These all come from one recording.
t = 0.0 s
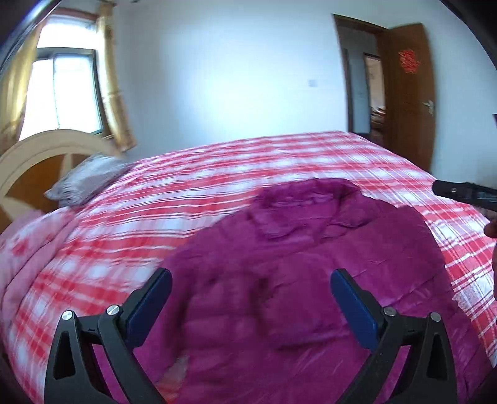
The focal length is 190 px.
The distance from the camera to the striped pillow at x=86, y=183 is 70 cm.
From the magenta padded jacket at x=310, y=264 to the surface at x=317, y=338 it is 11 cm.
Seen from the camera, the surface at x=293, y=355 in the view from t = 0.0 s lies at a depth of 15 cm.
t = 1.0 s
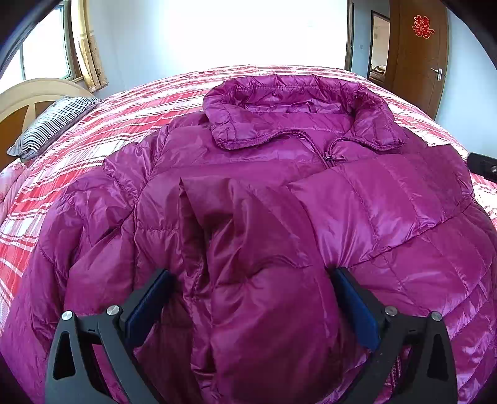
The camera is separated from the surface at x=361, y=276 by 9 cm.
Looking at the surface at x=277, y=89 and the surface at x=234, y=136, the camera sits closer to the surface at x=234, y=136.
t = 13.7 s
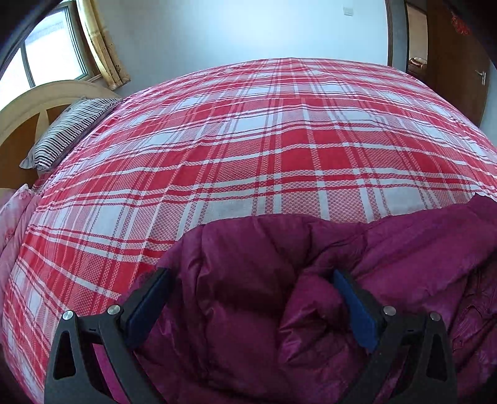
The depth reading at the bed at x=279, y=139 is 21 cm.
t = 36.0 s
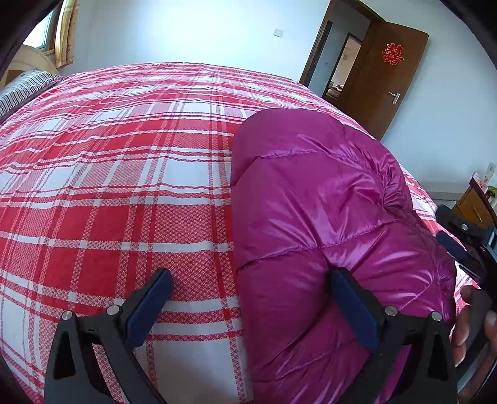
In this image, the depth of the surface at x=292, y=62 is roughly 155 cm.
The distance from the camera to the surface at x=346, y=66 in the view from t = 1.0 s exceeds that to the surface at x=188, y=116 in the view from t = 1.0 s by 121 cm.
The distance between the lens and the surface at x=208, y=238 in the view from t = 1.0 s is 10 cm.
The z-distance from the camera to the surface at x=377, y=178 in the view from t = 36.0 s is 12 cm.
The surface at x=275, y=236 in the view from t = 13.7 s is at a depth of 9 cm.
